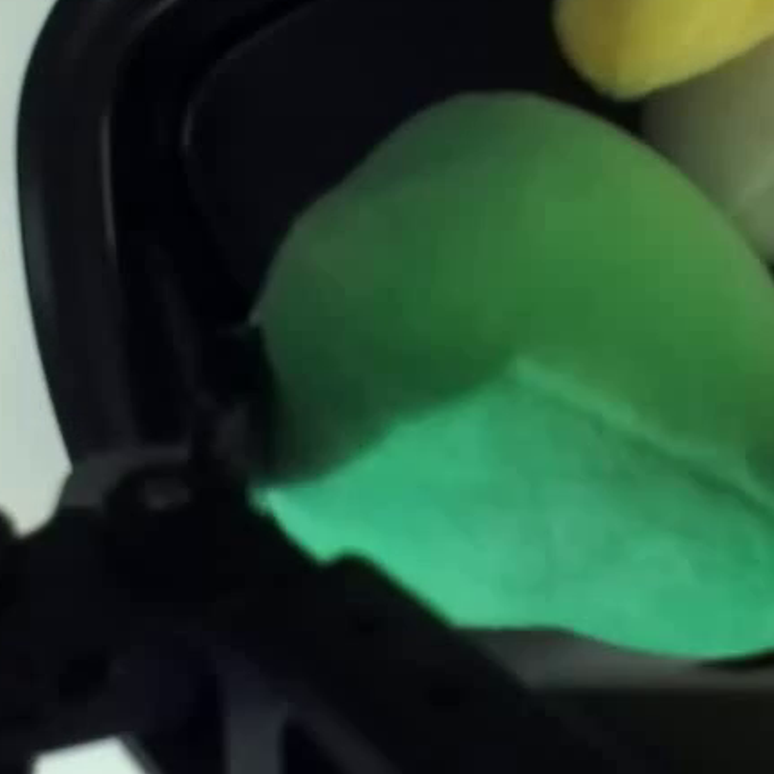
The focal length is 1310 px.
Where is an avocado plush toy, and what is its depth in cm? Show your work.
Pixel: (581, 442)
Edge pixels: (557, 627), (628, 134)
Apparent size = √((628 - 557)² + (627 - 134)²) = 498 px
Real size ≈ 5.8 cm
Depth = focal length · real size / apparent size = 1310 · 5.8 / 498 = 15.3 cm
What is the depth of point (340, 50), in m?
0.20
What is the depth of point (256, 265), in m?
0.20
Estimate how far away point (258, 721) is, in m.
0.10
